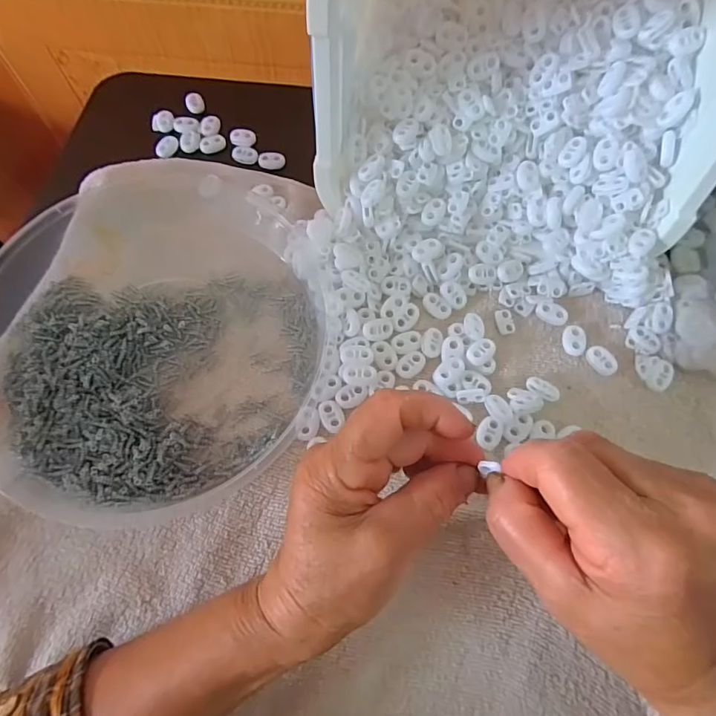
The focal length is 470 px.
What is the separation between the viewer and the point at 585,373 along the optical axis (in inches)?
12.55

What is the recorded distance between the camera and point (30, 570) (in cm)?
27.3

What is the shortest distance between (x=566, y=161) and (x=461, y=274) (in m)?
0.104

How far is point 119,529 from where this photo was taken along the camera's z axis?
0.921ft

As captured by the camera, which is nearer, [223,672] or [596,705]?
[223,672]

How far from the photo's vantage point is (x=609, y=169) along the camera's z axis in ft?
1.037

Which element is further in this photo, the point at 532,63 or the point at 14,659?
the point at 532,63

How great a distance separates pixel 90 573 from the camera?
0.273m

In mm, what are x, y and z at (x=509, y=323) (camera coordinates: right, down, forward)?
(108, -25, 333)

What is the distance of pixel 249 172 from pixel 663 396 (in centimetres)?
35.3

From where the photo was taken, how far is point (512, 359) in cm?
32.2

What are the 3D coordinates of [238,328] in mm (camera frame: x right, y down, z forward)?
(-85, -21, 332)

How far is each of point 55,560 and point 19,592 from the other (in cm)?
2.3

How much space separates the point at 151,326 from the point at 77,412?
0.072 metres

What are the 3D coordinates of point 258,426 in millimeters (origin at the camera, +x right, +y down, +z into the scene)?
(-65, 45, 305)

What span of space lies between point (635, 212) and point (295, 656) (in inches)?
13.22

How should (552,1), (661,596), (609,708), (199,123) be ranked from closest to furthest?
(661,596), (609,708), (552,1), (199,123)

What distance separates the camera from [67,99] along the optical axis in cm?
49.7

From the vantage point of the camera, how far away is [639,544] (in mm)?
151

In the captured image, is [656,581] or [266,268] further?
[266,268]

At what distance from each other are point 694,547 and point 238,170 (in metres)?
0.385

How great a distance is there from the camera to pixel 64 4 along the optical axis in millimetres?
413

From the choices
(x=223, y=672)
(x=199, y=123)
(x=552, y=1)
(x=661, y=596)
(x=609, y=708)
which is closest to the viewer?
(x=661, y=596)
